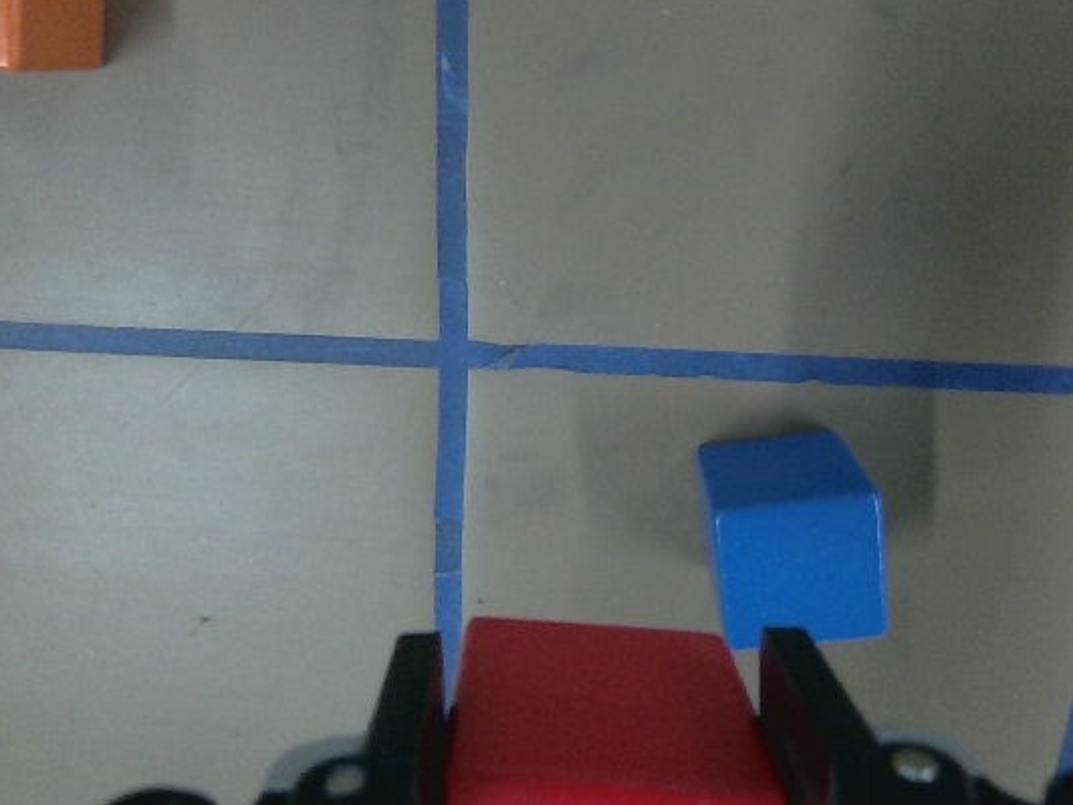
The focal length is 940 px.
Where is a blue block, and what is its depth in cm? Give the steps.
Pixel: (793, 505)
Edge pixels: (710, 548), (882, 530)
Size in the image = sqrt((882 - 710)^2 + (548 - 530)^2) = 173 px
Real size: about 5.0 cm
Distance from the camera = focal length * real size / size in the image = 940 * 5.0 / 173 = 27.2 cm
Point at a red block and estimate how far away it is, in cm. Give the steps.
Pixel: (587, 725)
Edge pixels: (454, 723), (757, 723)
Size in the image = 757 - 454 = 303 px
Real size: about 4.7 cm
Distance from the camera = focal length * real size / size in the image = 940 * 4.7 / 303 = 14.6 cm
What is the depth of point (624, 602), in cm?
34.3
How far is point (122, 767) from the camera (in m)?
0.376
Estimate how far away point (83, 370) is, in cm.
32.8
